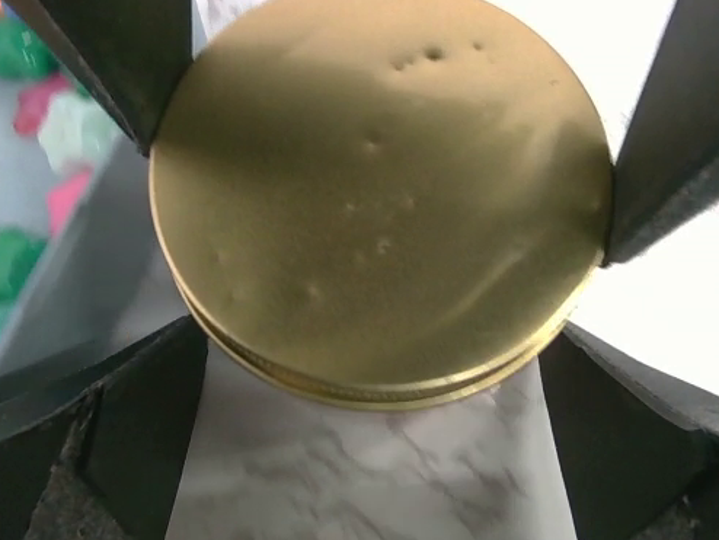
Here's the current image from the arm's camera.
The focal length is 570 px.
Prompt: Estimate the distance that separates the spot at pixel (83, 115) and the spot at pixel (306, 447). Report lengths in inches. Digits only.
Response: 4.2

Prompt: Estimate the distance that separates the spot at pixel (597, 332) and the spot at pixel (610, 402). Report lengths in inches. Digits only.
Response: 2.3

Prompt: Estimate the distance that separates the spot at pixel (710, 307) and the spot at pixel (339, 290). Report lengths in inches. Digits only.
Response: 5.0

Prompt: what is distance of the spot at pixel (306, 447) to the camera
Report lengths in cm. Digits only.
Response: 14.8

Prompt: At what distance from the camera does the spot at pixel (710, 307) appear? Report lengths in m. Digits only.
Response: 0.161

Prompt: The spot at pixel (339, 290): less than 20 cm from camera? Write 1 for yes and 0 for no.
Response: 1

